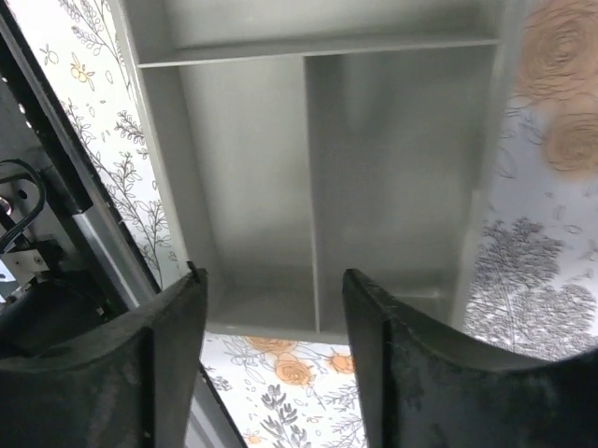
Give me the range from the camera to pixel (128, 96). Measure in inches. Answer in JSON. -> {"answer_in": 8.0}
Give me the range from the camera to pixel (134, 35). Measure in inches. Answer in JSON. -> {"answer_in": 6.2}
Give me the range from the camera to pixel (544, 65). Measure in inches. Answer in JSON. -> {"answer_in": 6.6}
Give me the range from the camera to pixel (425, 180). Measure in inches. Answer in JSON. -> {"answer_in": 7.9}
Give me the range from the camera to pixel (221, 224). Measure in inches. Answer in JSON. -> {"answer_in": 9.2}
